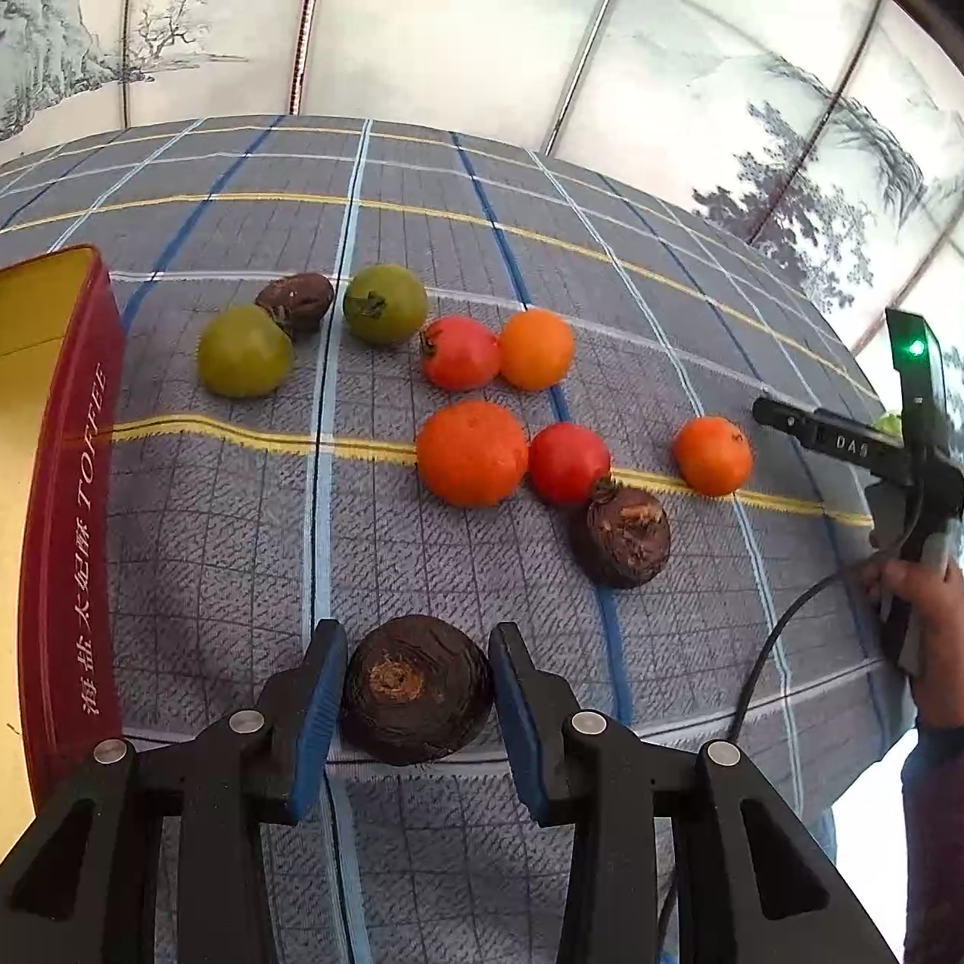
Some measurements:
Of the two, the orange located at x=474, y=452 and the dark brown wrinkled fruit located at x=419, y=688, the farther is the orange.
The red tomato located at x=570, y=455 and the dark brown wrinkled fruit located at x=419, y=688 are 9.6 centimeters apart.
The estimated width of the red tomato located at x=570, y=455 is 2.7 centimeters.
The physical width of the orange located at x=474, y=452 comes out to 3.7 centimeters.
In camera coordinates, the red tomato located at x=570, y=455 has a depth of 15.6 centimeters.
